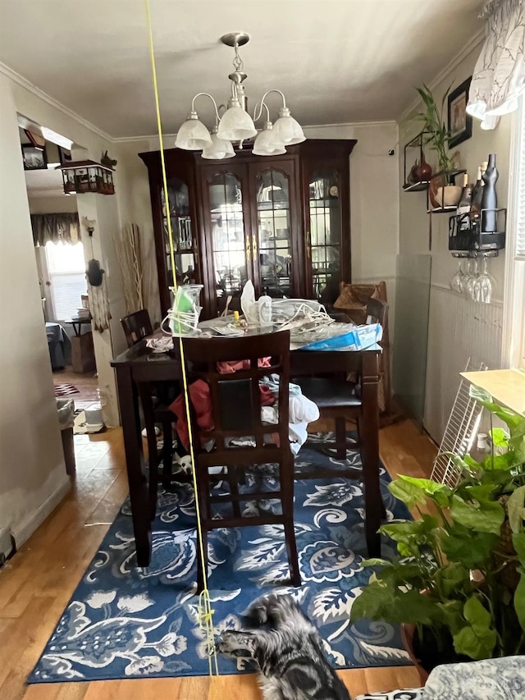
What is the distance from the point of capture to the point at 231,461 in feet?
6.15

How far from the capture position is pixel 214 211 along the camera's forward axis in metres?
3.82

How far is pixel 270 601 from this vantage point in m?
1.86

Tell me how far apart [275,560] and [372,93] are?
8.88 ft

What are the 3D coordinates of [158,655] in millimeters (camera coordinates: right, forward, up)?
(-341, 1668, -1002)

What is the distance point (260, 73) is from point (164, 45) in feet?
2.06

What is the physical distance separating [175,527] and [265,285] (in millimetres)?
2048

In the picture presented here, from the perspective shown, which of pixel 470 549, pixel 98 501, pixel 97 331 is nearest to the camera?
pixel 470 549

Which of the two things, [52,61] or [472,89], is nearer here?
[472,89]

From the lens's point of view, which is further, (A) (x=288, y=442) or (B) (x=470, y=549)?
(A) (x=288, y=442)

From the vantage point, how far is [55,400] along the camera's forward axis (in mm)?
2793

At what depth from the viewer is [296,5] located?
1913 millimetres

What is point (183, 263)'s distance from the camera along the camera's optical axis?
396 centimetres

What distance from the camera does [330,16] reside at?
6.66 feet

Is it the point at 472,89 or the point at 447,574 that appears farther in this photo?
the point at 472,89

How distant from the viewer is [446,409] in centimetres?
295

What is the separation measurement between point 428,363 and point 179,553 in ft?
6.41

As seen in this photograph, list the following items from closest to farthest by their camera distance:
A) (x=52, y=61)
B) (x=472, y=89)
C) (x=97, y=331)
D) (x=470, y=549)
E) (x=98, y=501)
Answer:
1. (x=470, y=549)
2. (x=472, y=89)
3. (x=52, y=61)
4. (x=98, y=501)
5. (x=97, y=331)

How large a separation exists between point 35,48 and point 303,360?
1765 mm

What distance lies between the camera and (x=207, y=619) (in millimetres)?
1438

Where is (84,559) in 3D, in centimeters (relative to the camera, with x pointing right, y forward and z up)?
(-77, 221, -91)

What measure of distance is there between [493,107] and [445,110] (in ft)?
3.50

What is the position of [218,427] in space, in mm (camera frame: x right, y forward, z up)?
(-157, 1818, -276)
